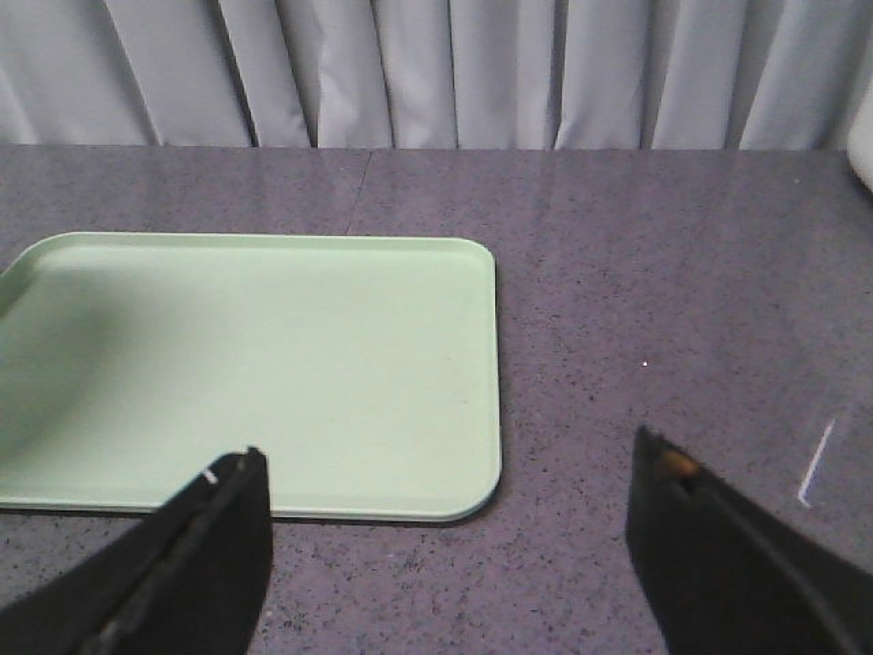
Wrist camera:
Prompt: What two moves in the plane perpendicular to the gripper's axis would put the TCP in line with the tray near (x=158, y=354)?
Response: Go 18.9 cm to the left and 11.5 cm down.

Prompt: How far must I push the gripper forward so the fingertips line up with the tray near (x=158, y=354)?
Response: Around 31.7 cm forward.

